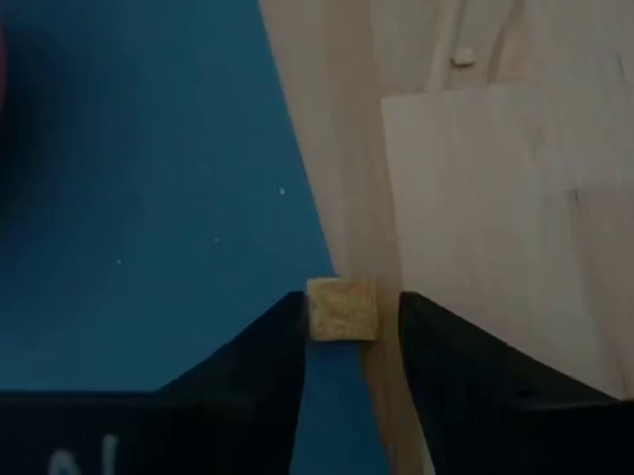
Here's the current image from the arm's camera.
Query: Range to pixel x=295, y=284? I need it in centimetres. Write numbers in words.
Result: Eleven centimetres
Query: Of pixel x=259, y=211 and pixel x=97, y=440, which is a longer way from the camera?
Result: Pixel x=259, y=211
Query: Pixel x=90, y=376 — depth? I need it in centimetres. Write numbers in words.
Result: Eleven centimetres
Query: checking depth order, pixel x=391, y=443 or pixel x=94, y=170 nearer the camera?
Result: Pixel x=391, y=443
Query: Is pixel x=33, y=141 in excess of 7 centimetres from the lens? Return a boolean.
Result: True
